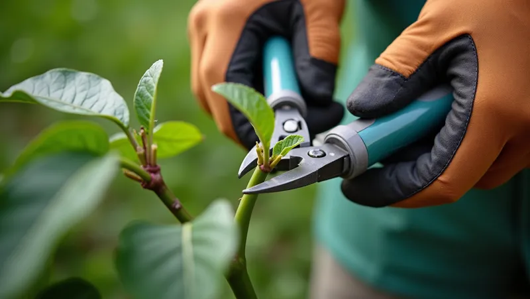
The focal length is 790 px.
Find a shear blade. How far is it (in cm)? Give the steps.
Position in the image: (307, 170)
Opposite edges: (243, 193), (346, 154)
Apparent size = √((346 - 243)² + (193 - 154)²) = 110 px
Real size ≈ 6.7 cm
Distance from the camera = focal length × real size / apparent size = 790 × 6.7 / 110 = 48.1 cm
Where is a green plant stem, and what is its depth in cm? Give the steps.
Position in the image: (248, 209)
Opposite edges: (238, 255), (258, 167)
Apparent size = √((258 - 238)² + (255 - 167)²) = 90 px
Real size ≈ 4.8 cm
Distance from the camera = focal length × real size / apparent size = 790 × 4.8 / 90 = 42.1 cm
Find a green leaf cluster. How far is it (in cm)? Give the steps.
Position in the image: (258, 119)
Opposite edges: (229, 82), (285, 154)
Apparent size = √((285 - 229)² + (154 - 82)²) = 91 px
Real size ≈ 4.6 cm
Distance from the camera = focal length × real size / apparent size = 790 × 4.6 / 91 = 39.9 cm
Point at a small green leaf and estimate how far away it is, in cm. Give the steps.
Position in the image: (65, 140)
Opposite edges: (10, 168), (105, 132)
Apparent size = √((105 - 10)² + (168 - 132)²) = 102 px
Real size ≈ 4.8 cm
Distance from the camera = focal length × real size / apparent size = 790 × 4.8 / 102 = 37.2 cm
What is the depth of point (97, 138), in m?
0.374
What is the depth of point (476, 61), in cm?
49.3
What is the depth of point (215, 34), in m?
0.610
